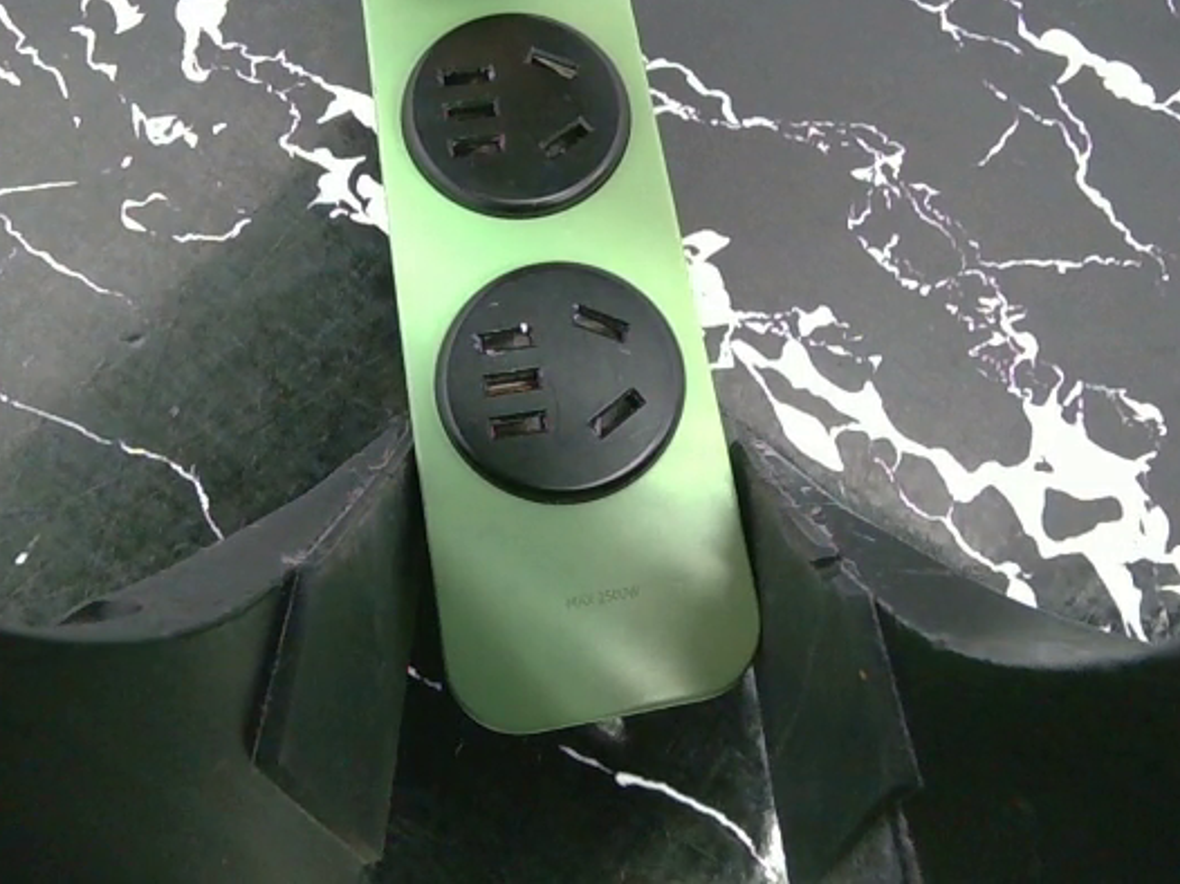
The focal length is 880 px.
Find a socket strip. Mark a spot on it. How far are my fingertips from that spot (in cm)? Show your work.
Where the fingertips would meet: pixel (586, 467), depth ≈ 14.9 cm
Socket strip: pixel (602, 609), depth ≈ 12.1 cm
Forward = object depth − fingertip depth = 12.1 − 14.9 = -2.8 cm
Right of the fingertips ≈ 0.3 cm
Down from the fingertips ≈ 1.6 cm
Total distance = √(forward² + right² + down²) = √((-2.8)² + 0.3² + 1.6²) = 3.2 cm
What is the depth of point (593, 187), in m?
0.136
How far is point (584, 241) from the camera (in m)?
0.136
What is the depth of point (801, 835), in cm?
10.4
